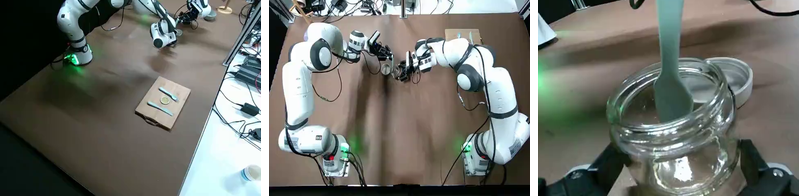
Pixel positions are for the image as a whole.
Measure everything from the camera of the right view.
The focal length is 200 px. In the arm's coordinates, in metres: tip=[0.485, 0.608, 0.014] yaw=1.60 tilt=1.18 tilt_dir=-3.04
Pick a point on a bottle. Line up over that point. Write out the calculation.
Bottle: pixel (674, 144)
Where the gripper would land: (683, 142)
Offset right in the picture ≈ 0.004 m
Offset up in the picture ≈ -0.032 m
Picture right, in the arm's axes = (cos(yaw), sin(yaw)) = (cos(1.60), sin(1.60)) = (-0.029, 1.000)
Picture up, in the arm's axes = (-sin(yaw), cos(yaw)) = (-1.000, -0.029)
Move = offset right × picture right + offset up × picture up = 0.004 × (-0.029, 1.000) + (-0.032) × (-1.000, -0.029) = (0.032, 0.005) m
Goal = tip + move = (0.485, 0.608) + (0.032, 0.005) = (0.517, 0.613) m
Distance to move = √(0.032² + 0.005²) = 0.032 m
Lined up to begin with (within 0.02 m)? 0.032 ≥ 0.02, so no
